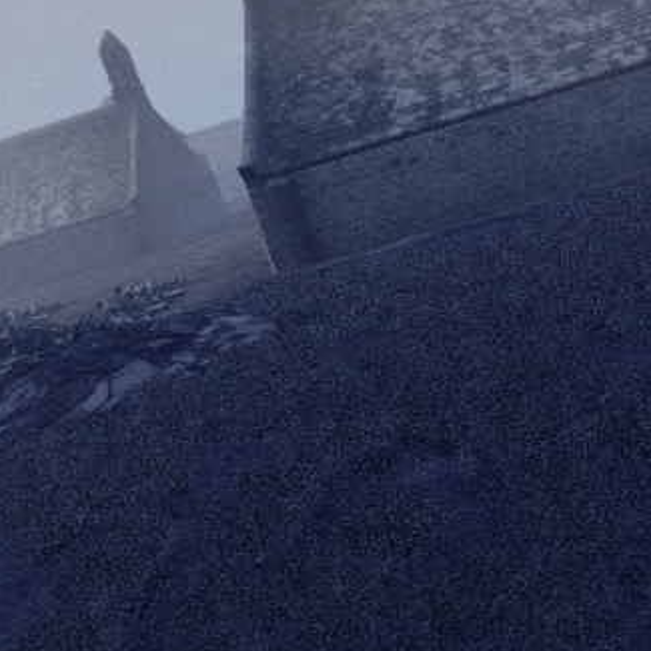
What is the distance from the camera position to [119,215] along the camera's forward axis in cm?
3687

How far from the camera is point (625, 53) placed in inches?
641

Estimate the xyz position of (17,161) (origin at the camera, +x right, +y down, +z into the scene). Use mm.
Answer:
(-18897, -10390, 41623)

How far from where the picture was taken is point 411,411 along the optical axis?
7021 mm

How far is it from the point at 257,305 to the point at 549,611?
11.4m

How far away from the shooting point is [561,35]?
56.8 feet

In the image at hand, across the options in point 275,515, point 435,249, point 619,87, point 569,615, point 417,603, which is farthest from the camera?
point 619,87

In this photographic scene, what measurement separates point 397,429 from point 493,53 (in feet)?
48.3

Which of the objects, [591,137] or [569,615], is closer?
[569,615]

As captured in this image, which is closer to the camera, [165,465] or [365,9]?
[165,465]

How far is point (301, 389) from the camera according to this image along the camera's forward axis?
28.6 ft

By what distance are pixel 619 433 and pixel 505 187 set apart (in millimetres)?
13552

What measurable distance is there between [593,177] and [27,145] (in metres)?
36.9

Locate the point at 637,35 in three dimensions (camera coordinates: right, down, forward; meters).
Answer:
(8.69, -8.09, 16.43)

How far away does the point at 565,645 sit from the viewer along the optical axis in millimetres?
3804

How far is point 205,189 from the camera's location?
46.7m

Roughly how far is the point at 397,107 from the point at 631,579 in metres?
16.2

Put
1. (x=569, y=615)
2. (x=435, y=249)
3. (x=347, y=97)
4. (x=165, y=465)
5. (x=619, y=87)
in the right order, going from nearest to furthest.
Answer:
(x=569, y=615) → (x=165, y=465) → (x=435, y=249) → (x=619, y=87) → (x=347, y=97)

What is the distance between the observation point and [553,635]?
377 centimetres

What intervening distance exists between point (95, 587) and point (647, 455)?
4.90 m

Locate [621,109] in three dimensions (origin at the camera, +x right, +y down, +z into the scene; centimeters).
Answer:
(825, -604, 1663)

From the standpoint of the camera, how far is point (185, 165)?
44477 millimetres

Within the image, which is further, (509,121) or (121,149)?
(121,149)
